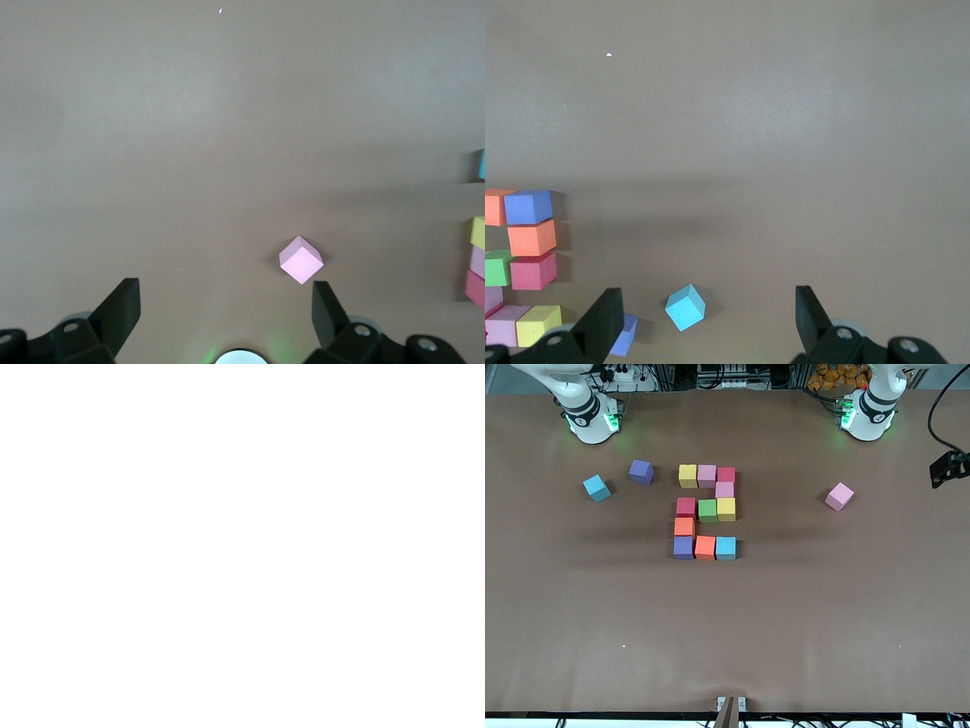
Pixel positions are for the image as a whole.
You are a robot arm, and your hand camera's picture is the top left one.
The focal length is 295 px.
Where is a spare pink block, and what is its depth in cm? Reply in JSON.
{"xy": [301, 260], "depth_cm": 58.5}
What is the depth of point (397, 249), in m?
0.630
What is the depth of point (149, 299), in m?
0.706
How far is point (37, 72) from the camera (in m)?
0.604
